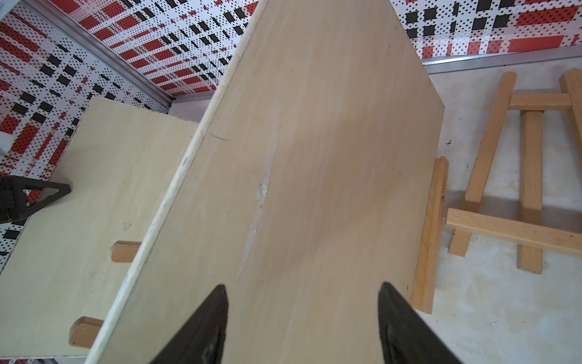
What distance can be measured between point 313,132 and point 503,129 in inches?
14.34

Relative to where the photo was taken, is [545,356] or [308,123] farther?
[545,356]

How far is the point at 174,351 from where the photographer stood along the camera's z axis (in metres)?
0.067

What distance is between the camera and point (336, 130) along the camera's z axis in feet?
0.621

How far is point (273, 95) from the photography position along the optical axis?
14.9cm

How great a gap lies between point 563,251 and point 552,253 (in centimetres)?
3.9

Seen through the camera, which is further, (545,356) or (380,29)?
(545,356)

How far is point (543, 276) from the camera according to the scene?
0.920 feet

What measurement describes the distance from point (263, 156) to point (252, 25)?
0.076 metres

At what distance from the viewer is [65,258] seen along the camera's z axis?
0.400m

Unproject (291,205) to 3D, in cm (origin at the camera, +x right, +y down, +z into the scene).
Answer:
(0.1, 1.5, 16.3)

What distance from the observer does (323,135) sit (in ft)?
0.590

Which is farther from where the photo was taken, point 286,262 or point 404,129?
point 404,129

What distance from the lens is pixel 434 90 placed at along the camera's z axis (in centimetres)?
31.8

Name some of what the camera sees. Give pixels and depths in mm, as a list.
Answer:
- small wooden easel (533, 166): 307 mm

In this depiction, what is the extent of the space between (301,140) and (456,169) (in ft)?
1.055

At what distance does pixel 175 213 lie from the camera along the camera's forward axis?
0.117m

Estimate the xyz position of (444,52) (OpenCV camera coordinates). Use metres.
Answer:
(0.314, -0.247, 0.449)
